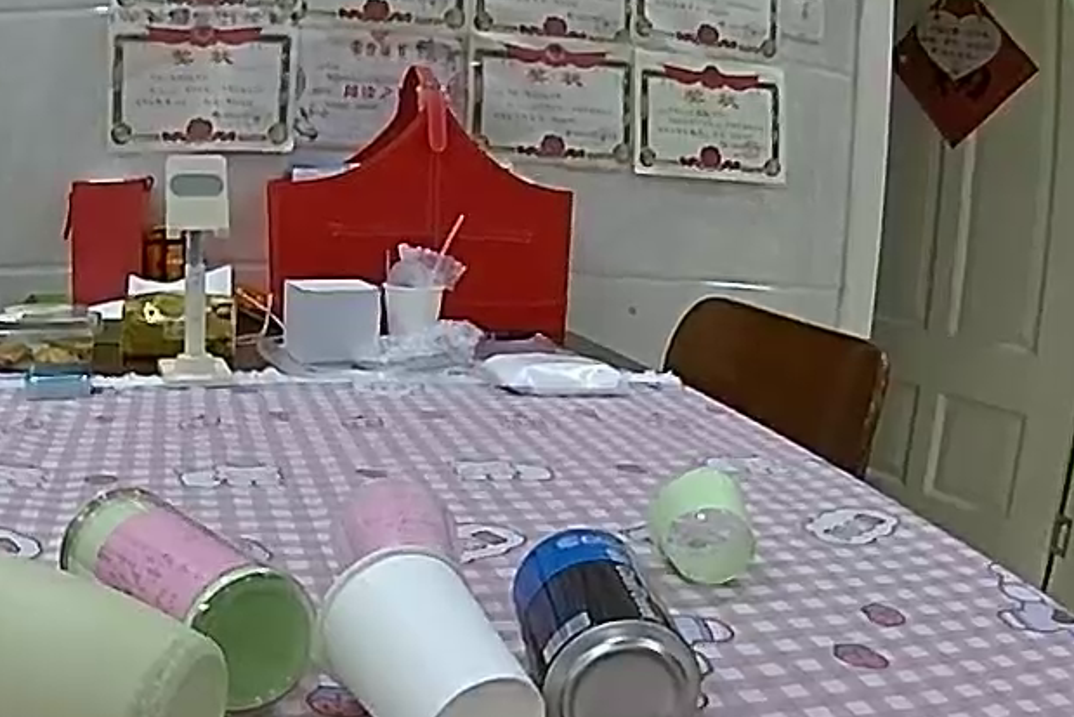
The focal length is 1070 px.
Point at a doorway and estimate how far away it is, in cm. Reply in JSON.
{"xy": [995, 266], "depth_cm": 228.7}
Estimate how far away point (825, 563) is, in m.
0.662
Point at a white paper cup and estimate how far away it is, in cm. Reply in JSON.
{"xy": [406, 636], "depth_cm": 41.7}
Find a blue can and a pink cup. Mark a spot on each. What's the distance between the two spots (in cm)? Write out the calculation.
Blue can: at (609, 658), depth ≈ 40.5 cm
Pink cup: at (387, 518), depth ≈ 55.0 cm
Difference across the image ≈ 10.0 cm
Depth difference = 55.0 - 40.5 = 14.5 cm
Total distance = √(difference across the image² + depth difference²) = √(10.0² + 14.5²) = 17.6 cm
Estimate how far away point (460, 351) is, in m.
1.165
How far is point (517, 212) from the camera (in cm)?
143.9
